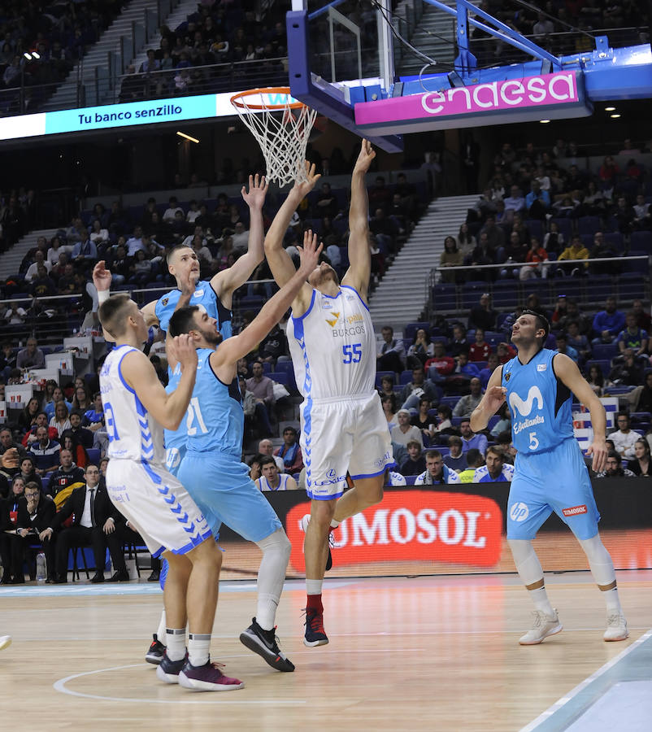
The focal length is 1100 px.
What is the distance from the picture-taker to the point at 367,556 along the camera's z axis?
12.3 metres

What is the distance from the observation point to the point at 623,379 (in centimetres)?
1532

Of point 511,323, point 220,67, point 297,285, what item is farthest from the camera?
point 220,67

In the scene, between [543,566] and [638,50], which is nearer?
[638,50]

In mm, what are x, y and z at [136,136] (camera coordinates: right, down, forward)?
(-4518, -5466, 26062)

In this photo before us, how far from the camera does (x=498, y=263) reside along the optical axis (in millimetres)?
18906

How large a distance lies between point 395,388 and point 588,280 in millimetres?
3940

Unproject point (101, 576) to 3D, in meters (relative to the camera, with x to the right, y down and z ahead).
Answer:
(-2.77, 2.59, 13.49)

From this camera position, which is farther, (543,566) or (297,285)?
(543,566)

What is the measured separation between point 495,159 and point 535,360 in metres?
17.9

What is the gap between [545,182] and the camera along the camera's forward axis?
2112cm

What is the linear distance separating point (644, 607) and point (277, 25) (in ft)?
61.2

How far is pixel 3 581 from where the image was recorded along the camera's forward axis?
14.2 m

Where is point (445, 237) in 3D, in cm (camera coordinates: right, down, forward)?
(238, -255, 2170)

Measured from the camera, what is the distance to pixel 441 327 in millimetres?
17734

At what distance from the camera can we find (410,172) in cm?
2473

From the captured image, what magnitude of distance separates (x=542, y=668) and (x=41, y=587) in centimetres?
906

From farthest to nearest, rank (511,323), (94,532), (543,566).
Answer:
(511,323) > (94,532) > (543,566)

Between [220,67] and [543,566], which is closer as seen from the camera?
[543,566]

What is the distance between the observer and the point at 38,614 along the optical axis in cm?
1013

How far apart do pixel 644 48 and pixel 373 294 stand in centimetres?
1148

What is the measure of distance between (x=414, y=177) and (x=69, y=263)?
7832 millimetres

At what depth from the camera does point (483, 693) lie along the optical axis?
5.02 m
